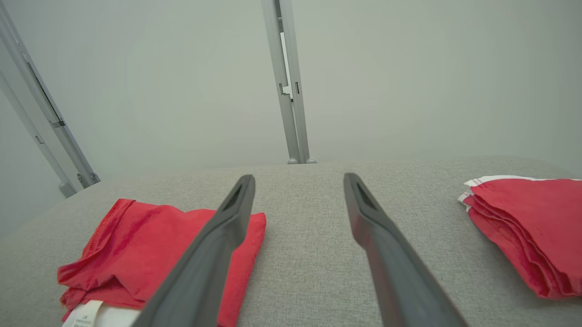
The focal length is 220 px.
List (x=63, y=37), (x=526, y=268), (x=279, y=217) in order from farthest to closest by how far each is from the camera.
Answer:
(x=63, y=37) → (x=279, y=217) → (x=526, y=268)

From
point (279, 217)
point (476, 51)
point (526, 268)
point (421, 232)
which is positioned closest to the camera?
point (526, 268)

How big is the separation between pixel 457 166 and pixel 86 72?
121.3 centimetres

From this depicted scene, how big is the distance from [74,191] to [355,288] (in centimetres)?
131.7

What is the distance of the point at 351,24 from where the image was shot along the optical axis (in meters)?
0.60

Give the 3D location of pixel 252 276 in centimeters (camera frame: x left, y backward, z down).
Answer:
(4.2, -24.5, 12.6)

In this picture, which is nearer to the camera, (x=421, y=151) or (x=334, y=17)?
(x=334, y=17)

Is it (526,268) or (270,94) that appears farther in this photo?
(270,94)

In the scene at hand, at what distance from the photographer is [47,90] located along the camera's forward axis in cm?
89.0

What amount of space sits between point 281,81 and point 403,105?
0.38 m

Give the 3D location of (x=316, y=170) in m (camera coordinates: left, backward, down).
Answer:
(-0.052, -0.450, 0.018)

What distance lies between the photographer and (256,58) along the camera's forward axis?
692 millimetres

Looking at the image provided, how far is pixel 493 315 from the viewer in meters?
0.18

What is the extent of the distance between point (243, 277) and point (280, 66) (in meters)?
0.62

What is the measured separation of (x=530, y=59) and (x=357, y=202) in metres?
0.81

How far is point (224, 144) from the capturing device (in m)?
0.85

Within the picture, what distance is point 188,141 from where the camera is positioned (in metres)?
0.87

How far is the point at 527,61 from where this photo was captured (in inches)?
21.84

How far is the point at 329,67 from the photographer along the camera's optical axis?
0.66 m

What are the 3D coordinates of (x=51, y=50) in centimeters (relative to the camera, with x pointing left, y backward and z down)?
(92.0, -80.4, -43.2)

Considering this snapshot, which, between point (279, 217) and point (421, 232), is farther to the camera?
point (279, 217)

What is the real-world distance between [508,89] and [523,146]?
0.628 ft

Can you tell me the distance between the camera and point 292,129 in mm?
775
